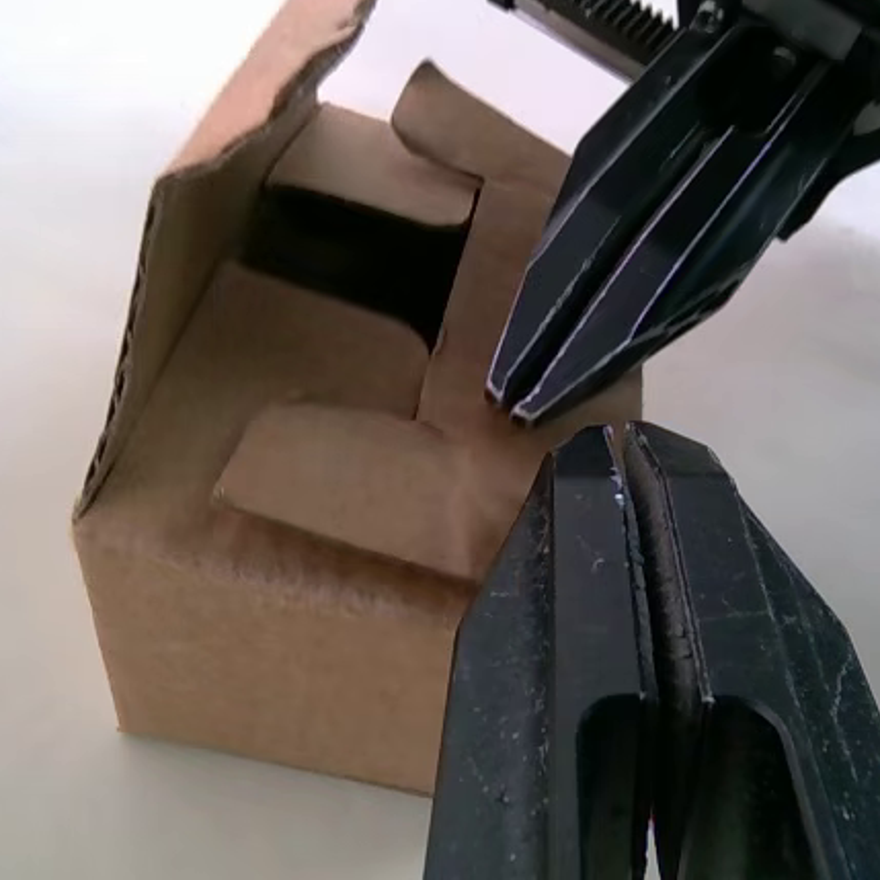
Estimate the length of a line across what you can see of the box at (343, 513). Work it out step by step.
Real span ≈ 12.1 cm
Opposite edges: (284, 762), (448, 80)
Apparent span = √((448 − 284)² + (762 − 80)²) = 701 px
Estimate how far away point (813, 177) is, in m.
0.127
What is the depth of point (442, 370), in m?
0.113
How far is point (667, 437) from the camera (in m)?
0.088
